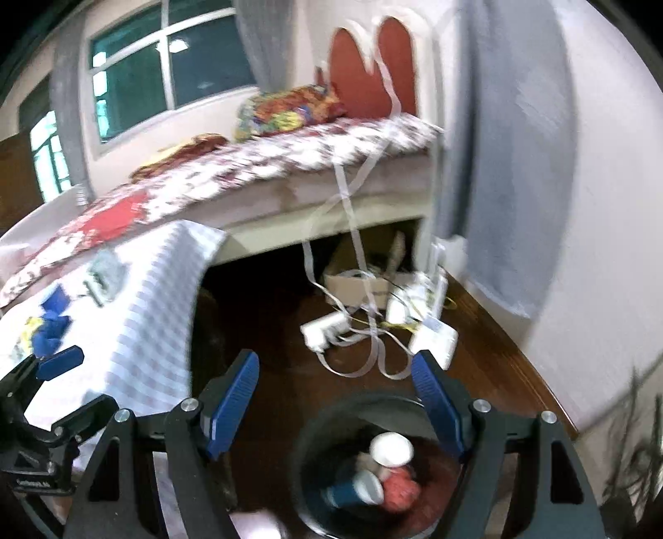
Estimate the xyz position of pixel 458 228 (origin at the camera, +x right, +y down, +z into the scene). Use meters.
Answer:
(0.269, -0.126, 0.498)

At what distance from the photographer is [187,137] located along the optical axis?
159.7 centimetres

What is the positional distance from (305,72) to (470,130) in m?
1.985

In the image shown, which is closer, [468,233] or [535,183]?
[535,183]

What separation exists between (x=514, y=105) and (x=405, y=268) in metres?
0.761

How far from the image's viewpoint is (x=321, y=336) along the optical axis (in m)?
0.705

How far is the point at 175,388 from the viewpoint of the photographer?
267 mm

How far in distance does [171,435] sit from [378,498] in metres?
0.481

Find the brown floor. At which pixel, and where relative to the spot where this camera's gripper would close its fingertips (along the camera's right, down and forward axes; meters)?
[269,332], offset (-0.212, 0.114, 0.669)

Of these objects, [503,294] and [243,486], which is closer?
[503,294]

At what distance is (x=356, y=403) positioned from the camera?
1.159ft

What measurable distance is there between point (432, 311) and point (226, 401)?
2.363 ft

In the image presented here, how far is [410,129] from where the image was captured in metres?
0.576

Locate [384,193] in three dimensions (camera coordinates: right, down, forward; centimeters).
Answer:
(14.0, -26.2, 67.9)

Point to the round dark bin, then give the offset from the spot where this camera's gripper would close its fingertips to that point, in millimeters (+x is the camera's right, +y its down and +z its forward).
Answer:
(315,431), offset (-29, 174, 195)

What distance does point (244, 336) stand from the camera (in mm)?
793

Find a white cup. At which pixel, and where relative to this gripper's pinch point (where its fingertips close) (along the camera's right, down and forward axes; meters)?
[392,450], offset (0.105, 0.269, 0.263)

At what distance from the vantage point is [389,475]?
0.398 meters

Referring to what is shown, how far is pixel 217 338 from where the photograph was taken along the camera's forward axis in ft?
2.238

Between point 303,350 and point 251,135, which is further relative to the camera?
point 251,135

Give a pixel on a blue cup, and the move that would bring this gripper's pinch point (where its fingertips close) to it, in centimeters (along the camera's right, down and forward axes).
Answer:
(352, 489), offset (3.3, 35.3, 24.1)
